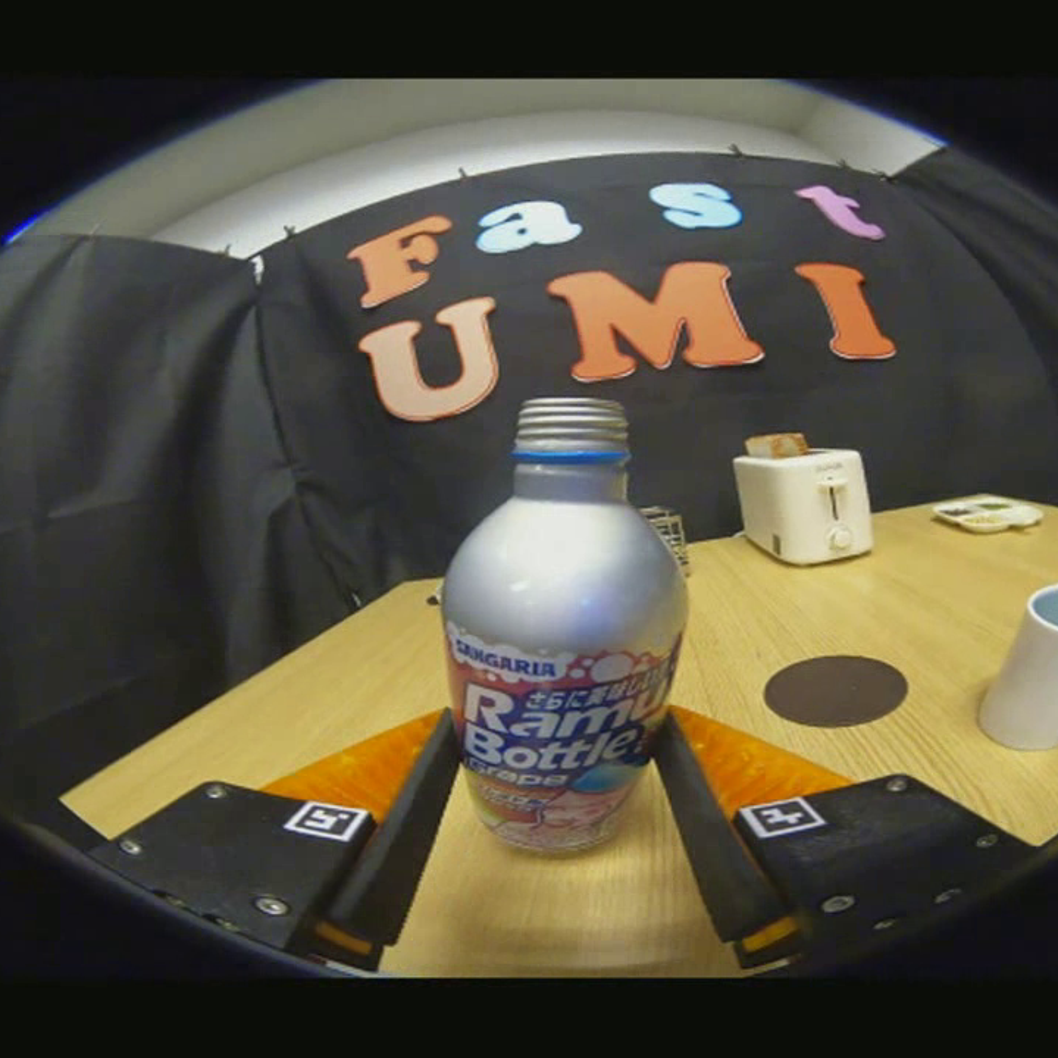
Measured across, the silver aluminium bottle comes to 5.8cm.
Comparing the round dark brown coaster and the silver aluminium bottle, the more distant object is the round dark brown coaster.
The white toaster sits 53.3cm from the camera.
